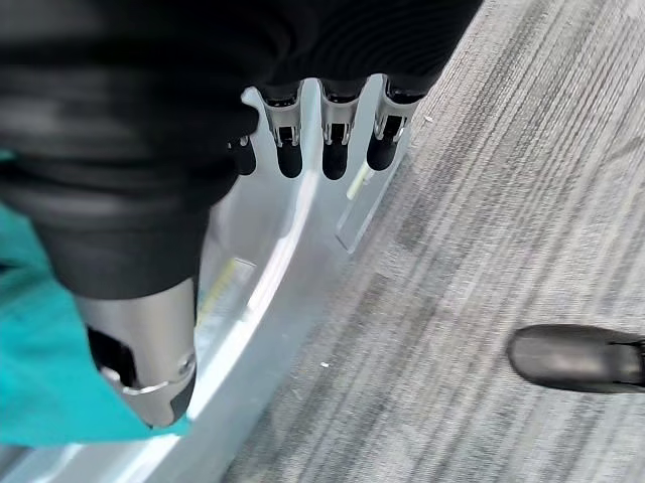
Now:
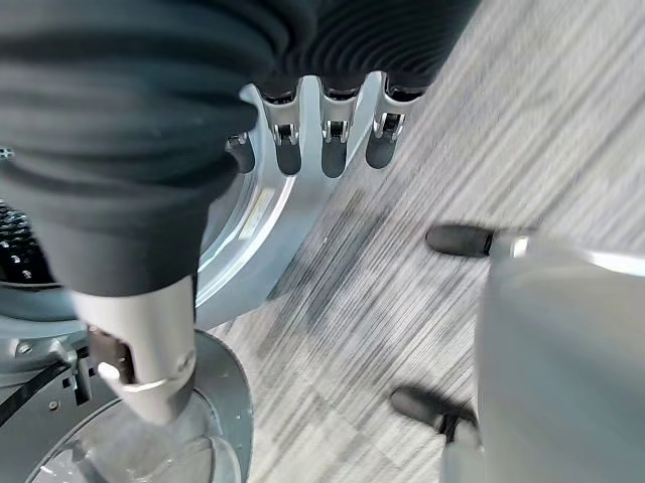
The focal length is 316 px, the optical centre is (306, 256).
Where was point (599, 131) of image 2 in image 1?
out of view
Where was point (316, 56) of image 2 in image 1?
on the gripper
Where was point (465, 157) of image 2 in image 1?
[542, 222]
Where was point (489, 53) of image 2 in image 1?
[539, 94]
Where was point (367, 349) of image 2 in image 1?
out of view
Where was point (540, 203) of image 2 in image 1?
out of view
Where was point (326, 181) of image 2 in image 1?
[333, 260]
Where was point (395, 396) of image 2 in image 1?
out of view
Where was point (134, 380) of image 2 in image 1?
on the gripper
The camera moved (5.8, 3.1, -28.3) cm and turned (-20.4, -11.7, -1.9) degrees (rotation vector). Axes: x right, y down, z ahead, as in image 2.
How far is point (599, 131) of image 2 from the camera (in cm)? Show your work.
Same point in image 1: out of view, so can't triangulate
Depth ≈ 46.9 cm
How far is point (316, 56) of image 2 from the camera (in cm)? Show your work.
Same point in image 1: it moves with the camera, so can't triangulate
Depth ≈ 7.7 cm
